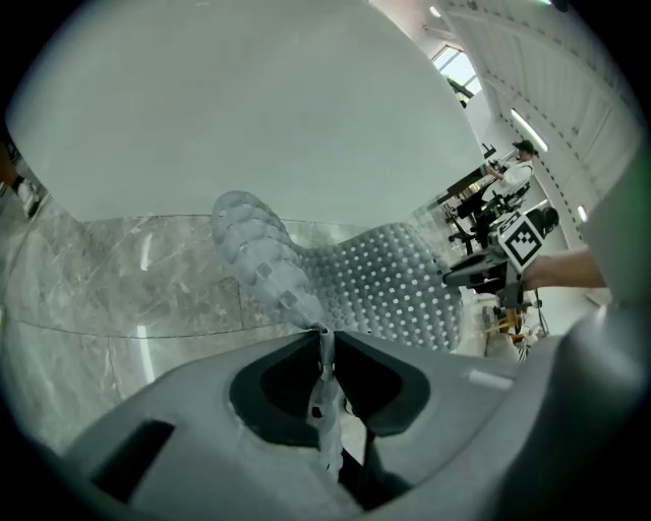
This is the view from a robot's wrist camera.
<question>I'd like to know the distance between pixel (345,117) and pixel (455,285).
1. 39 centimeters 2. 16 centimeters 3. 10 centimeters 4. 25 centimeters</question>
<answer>1</answer>
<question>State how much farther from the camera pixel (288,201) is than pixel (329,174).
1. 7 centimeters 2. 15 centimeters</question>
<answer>1</answer>
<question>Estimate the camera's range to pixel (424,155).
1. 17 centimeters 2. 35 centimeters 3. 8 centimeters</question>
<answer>2</answer>
